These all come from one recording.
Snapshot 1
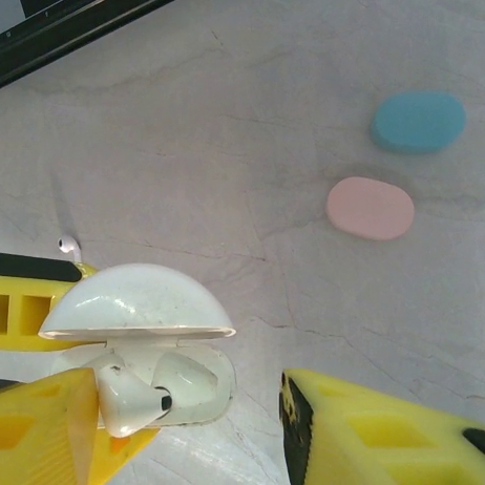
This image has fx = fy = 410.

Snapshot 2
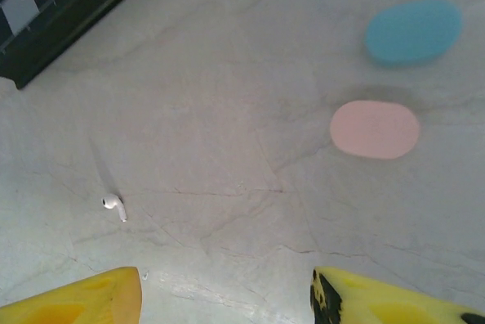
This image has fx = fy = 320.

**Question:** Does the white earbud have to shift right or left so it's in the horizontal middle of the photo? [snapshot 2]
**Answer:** right

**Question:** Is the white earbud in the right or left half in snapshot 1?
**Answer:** left

